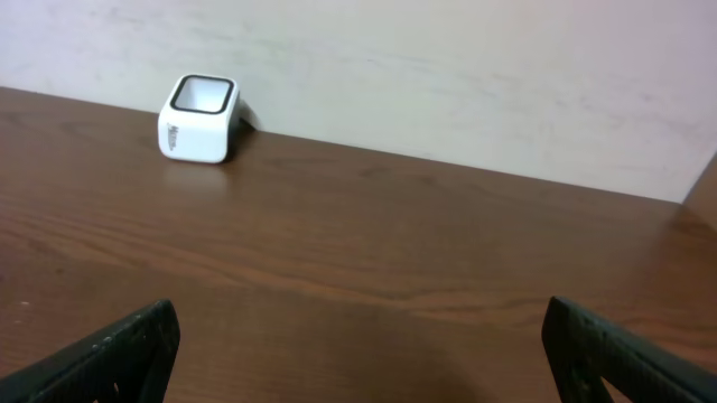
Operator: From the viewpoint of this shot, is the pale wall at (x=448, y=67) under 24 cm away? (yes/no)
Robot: no
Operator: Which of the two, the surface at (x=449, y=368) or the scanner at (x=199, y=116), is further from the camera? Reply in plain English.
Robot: Of the surface at (x=449, y=368) and the scanner at (x=199, y=116), the camera is farther from the scanner at (x=199, y=116).
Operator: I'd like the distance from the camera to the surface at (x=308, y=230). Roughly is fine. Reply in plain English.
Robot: From the lens, the surface at (x=308, y=230) is about 40 cm away.
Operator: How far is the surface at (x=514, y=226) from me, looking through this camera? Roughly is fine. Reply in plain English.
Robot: In camera coordinates, the surface at (x=514, y=226) has a depth of 47 cm.
